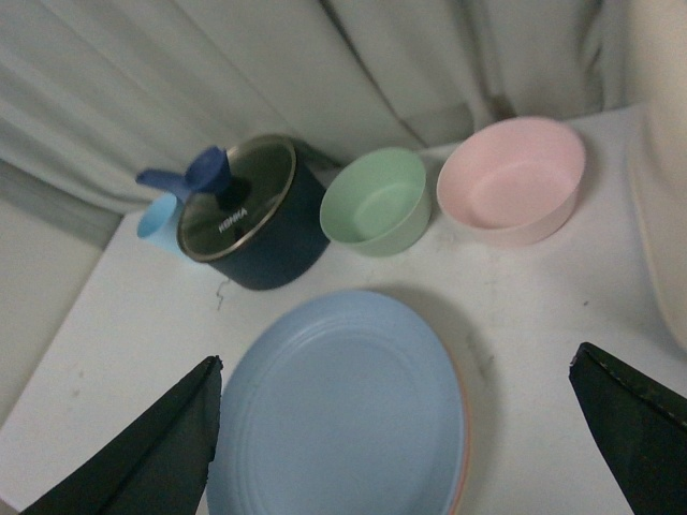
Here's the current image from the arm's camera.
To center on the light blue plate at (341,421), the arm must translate left.
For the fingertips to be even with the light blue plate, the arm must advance 16.3 centimetres.
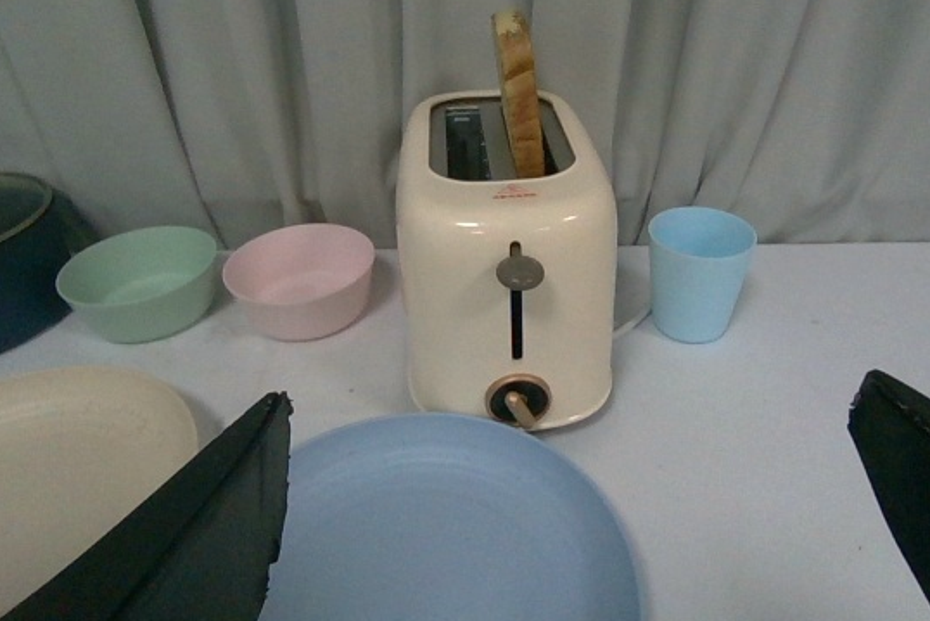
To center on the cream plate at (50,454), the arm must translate left.
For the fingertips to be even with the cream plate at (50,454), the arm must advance 22.6 centimetres.
